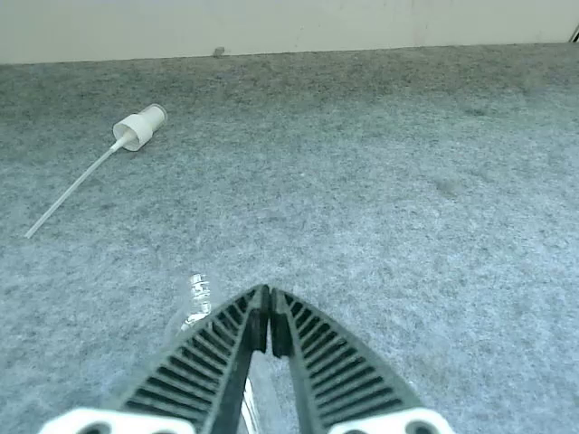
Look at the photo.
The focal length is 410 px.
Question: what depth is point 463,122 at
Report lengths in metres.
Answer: 0.345 m.

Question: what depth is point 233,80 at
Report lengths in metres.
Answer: 0.380 m.

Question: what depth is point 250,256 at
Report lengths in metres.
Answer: 0.241 m.

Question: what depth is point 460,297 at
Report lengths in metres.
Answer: 0.226 m.

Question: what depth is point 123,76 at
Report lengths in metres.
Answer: 0.380 m.

